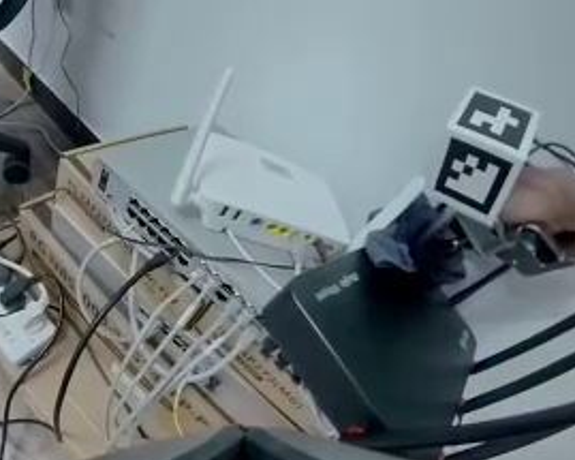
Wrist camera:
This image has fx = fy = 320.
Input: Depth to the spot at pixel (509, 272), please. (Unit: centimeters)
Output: 39.2
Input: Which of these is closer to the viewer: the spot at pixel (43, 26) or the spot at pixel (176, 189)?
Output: spot at pixel (176, 189)
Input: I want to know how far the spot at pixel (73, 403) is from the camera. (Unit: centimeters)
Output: 32.8
